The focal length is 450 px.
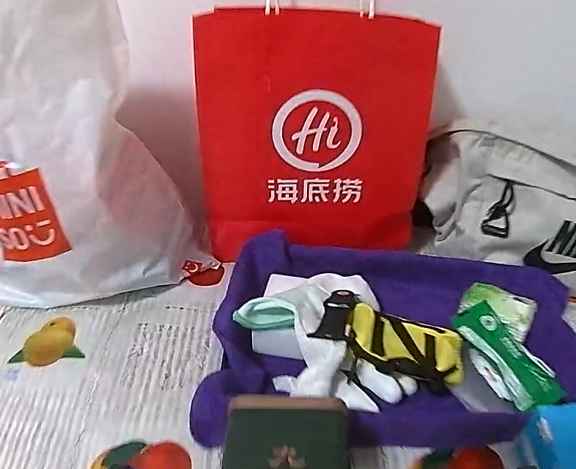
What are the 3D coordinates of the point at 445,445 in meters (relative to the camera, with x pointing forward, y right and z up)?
(0.308, 0.124, -0.161)

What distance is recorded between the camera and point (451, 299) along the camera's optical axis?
1.499 ft

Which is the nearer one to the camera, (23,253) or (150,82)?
(23,253)

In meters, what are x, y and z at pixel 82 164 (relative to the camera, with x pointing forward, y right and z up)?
(0.342, -0.167, 0.064)

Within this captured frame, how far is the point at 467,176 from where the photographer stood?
1.533ft

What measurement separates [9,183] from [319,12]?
30.1 centimetres

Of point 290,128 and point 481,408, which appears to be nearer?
point 481,408

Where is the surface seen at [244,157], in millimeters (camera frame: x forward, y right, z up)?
(444, -43, 78)

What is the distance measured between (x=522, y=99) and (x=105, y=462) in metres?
0.63

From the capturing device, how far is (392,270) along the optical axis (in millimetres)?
470

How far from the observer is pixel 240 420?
26.5 centimetres

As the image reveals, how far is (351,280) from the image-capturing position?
1.392 ft

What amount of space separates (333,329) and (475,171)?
0.25 m

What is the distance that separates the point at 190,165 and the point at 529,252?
0.42m

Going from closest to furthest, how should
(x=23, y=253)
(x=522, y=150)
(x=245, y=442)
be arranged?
(x=245, y=442), (x=23, y=253), (x=522, y=150)

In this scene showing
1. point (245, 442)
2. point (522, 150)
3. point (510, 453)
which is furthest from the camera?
point (522, 150)

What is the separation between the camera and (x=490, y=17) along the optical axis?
47.9 centimetres

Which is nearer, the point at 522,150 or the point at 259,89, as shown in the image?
the point at 259,89

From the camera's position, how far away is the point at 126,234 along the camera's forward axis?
40.3 cm

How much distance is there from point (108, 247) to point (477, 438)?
1.185ft

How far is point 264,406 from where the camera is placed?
27.2cm

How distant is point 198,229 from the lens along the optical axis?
1.693 feet

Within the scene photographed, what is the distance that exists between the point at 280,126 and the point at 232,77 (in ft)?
0.22
